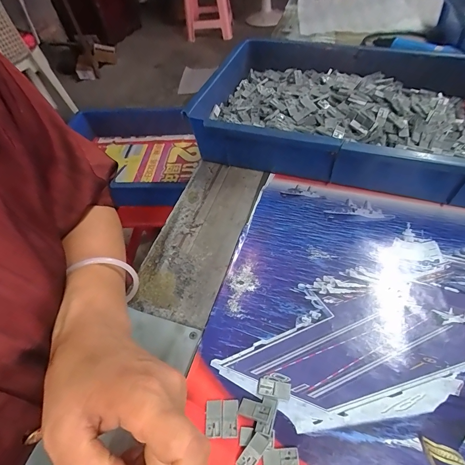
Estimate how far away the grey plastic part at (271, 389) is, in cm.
26.1
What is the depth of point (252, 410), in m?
0.246
